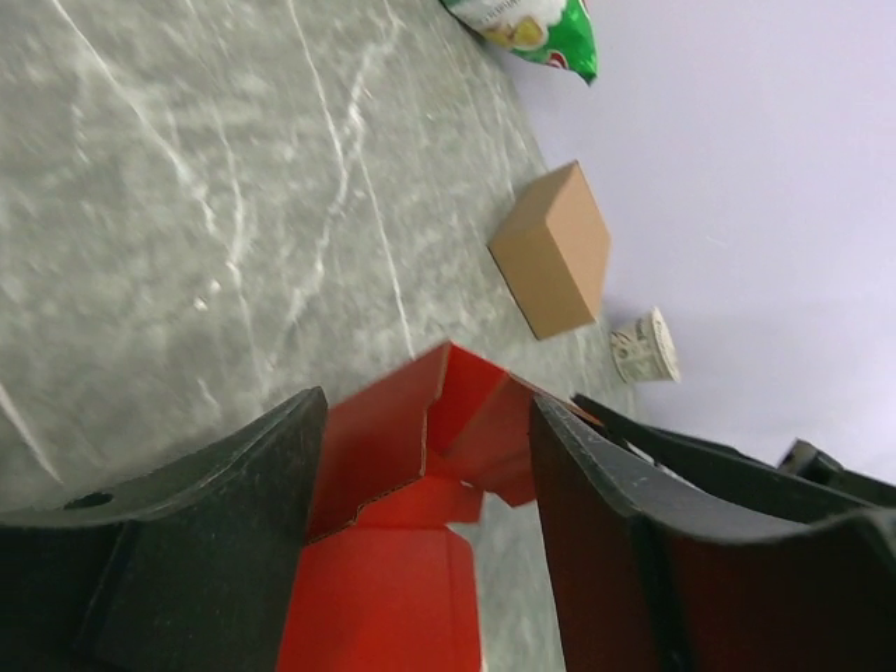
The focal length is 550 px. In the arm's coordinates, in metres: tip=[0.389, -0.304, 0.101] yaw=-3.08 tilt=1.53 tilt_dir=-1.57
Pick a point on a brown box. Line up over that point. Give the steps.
Brown box: pixel (549, 248)
Where the gripper would land: (406, 410)
Offset right in the image ~ 0.179 m
Offset up in the image ~ 0.221 m
Image right, in the arm's axes = (cos(yaw), sin(yaw)) = (cos(-3.08), sin(-3.08)) = (-0.998, -0.062)
Image up, in the arm's axes = (-sin(yaw), cos(yaw)) = (0.062, -0.998)
Move = offset right * image right + offset up * image up = 0.179 * (-0.998, -0.062) + 0.221 * (0.062, -0.998) = (-0.165, -0.232) m
Target = tip + move = (0.389, -0.304) + (-0.165, -0.232) = (0.224, -0.536) m
Distance to move = sqrt((-0.165)**2 + (-0.232)**2) = 0.285 m
Already lined up (within 0.02 m)? 0.285 >= 0.02, so no
